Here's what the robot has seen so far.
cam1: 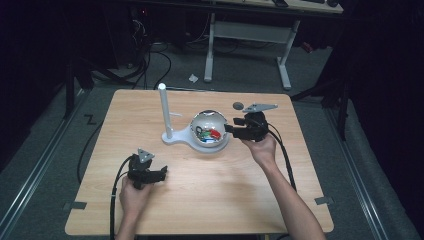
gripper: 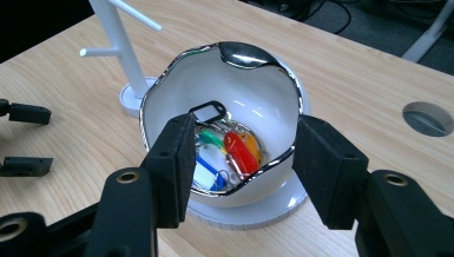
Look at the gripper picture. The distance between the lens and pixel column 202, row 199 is 18.7 centimetres.
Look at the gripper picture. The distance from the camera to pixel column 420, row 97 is 30.0 centimetres.
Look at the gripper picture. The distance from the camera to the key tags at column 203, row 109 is 25.5 centimetres.
